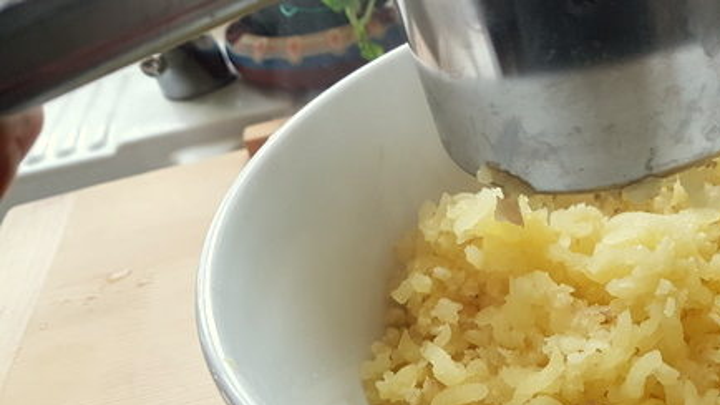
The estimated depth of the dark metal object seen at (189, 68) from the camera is 110.4 cm.
